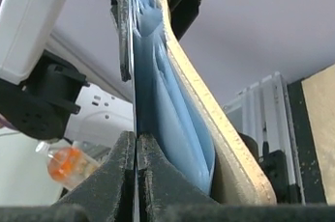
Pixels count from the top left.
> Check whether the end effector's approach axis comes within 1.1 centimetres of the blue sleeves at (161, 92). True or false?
false
